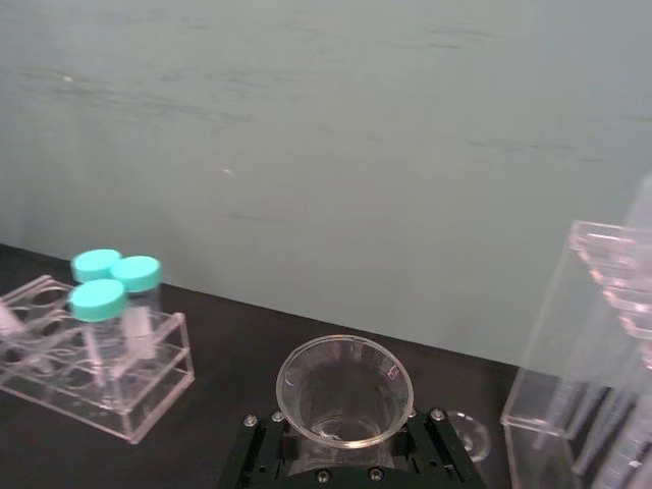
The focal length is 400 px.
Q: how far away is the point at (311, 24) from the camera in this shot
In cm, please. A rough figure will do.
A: 55 cm.
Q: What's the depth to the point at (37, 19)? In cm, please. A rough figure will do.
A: 69 cm.
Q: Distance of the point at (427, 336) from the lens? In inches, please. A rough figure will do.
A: 29 in.
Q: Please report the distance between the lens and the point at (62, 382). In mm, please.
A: 317 mm.
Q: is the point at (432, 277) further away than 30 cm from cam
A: Yep.
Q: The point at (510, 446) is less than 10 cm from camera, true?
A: Nope.
